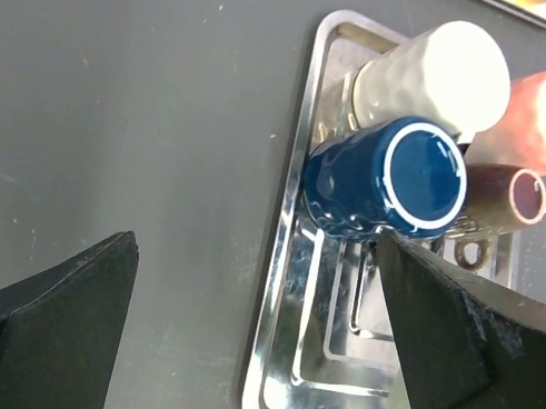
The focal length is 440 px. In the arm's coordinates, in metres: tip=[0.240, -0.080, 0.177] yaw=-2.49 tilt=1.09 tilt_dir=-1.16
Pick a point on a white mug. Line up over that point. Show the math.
White mug: at (445, 77)
Where the gripper would land: (160, 251)
Offset right in the image ≈ 0.174 m
Offset up in the image ≈ 0.119 m
Image right, in the arm's axes = (cos(yaw), sin(yaw)) = (cos(-2.49), sin(-2.49)) = (-0.795, -0.606)
Image up, in the arm's axes = (-sin(yaw), cos(yaw)) = (0.606, -0.795)
Move = offset right * image right + offset up * image up = 0.174 * (-0.795, -0.606) + 0.119 * (0.606, -0.795) = (-0.066, -0.200) m
New position = tip + move = (0.240, -0.080) + (-0.066, -0.200) = (0.174, -0.280) m
Length of the move = sqrt((-0.066)^2 + (-0.200)^2) = 0.211 m
Lined up to begin with (within 0.02 m)? 0.211 >= 0.02, so no
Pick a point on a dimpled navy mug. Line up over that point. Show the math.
Dimpled navy mug: at (396, 175)
Where the gripper would land: (160, 251)
Offset right in the image ≈ 0.129 m
Offset up in the image ≈ 0.047 m
Image right, in the arm's axes = (cos(yaw), sin(yaw)) = (cos(-2.49), sin(-2.49)) = (-0.795, -0.606)
Image up, in the arm's axes = (-sin(yaw), cos(yaw)) = (0.606, -0.795)
Move = offset right * image right + offset up * image up = 0.129 * (-0.795, -0.606) + 0.047 * (0.606, -0.795) = (-0.074, -0.116) m
New position = tip + move = (0.240, -0.080) + (-0.074, -0.116) = (0.166, -0.196) m
Length of the move = sqrt((-0.074)^2 + (-0.116)^2) = 0.138 m
Lined up to begin with (within 0.02 m)? 0.138 >= 0.02, so no
